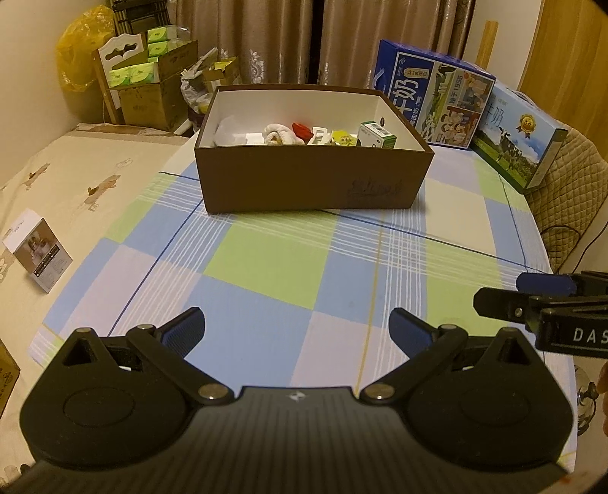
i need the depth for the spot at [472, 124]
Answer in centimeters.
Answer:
57
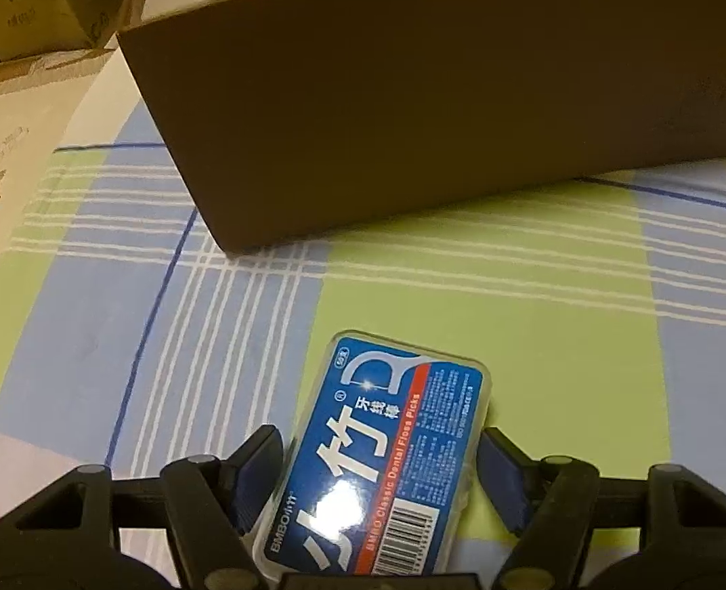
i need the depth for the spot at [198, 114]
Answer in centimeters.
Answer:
15
